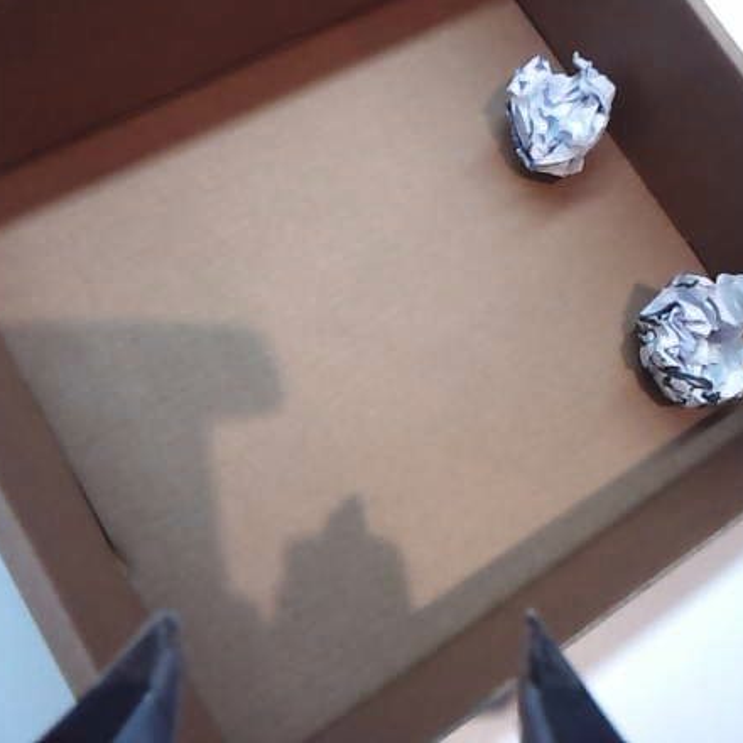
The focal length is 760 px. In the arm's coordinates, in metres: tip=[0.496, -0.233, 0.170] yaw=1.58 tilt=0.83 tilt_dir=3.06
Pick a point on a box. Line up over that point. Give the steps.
Box: at (272, 367)
Spot straight below the gripper: (344, 618)
Gap right in the picture ≈ -0.025 m
Gap up in the picture ≈ 0.069 m
Picture right, in the arm's axes = (cos(yaw), sin(yaw)) = (cos(1.58), sin(1.58)) = (-0.009, 1.000)
Picture up, in the arm's axes = (-sin(yaw), cos(yaw)) = (-1.000, -0.009)
Move = gap right · picture right + gap up · picture up = -0.025 · (-0.009, 1.000) + 0.069 · (-1.000, -0.009) = (-0.069, -0.026) m
Goal = tip + move = (0.496, -0.233) + (-0.069, -0.026) = (0.427, -0.259) m
Distance to move = √((-0.069)² + (-0.026)²) = 0.074 m
Lined up before the move (within 0.02 m)? 0.074 ≥ 0.02, so no
